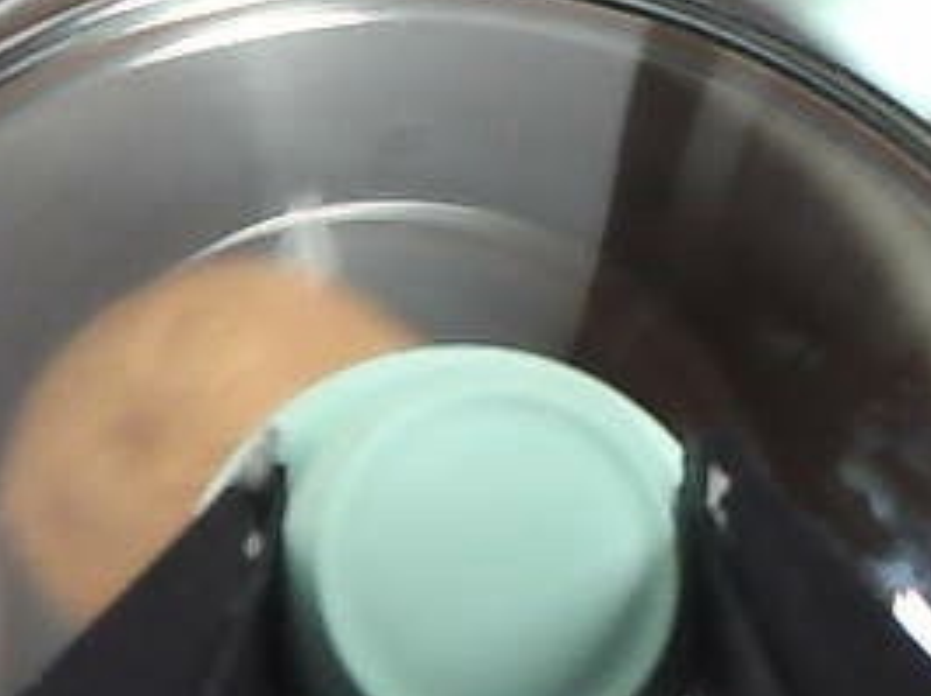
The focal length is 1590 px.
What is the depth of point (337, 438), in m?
0.112
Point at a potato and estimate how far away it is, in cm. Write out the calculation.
Position in the image: (159, 403)
Endpoints: (5, 543), (319, 275)
Apparent size = √((319 − 5)² + (543 − 275)²) = 413 px
Real size ≈ 4.4 cm
Distance = focal length × real size ÷ apparent size = 1590 × 4.4 ÷ 413 = 16.9 cm
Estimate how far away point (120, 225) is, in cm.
17.5
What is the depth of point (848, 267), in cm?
17.5
